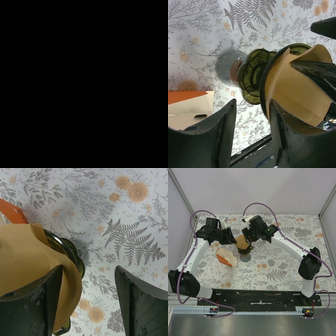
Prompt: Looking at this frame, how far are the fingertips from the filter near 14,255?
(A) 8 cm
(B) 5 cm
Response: (A)

